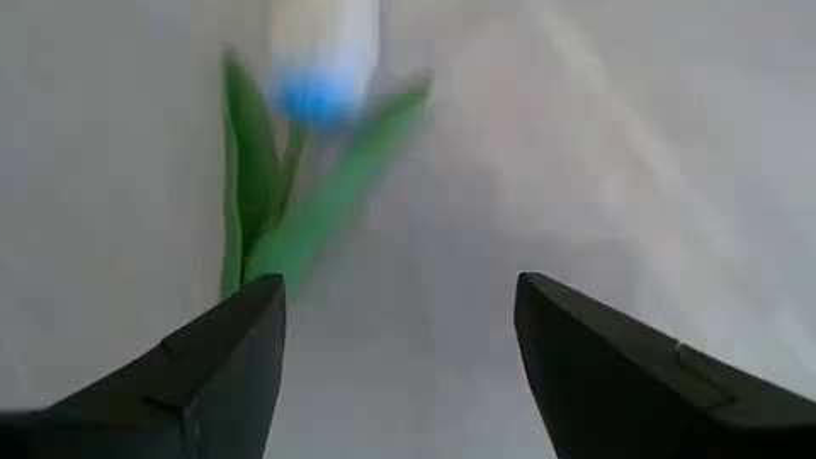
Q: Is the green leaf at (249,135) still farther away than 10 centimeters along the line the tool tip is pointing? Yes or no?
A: No.
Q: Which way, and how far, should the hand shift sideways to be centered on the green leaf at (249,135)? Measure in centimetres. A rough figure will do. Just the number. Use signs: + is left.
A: +4
